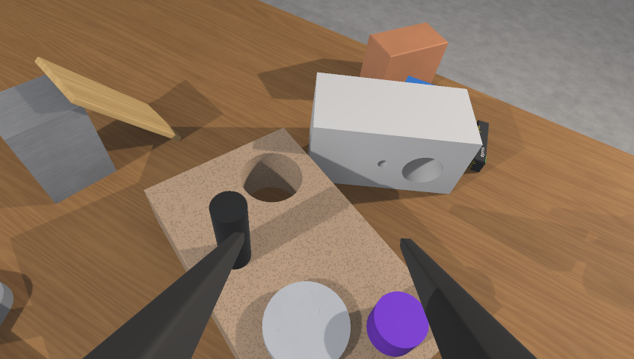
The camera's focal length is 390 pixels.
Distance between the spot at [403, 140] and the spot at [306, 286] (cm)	13.9
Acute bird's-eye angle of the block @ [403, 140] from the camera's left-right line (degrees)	2
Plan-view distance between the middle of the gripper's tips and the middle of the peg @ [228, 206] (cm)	5.8
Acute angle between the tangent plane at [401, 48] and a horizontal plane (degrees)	0
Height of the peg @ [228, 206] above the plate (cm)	6.0
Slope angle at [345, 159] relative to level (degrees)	90
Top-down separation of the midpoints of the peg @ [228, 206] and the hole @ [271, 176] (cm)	6.8
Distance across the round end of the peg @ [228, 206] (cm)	2.0
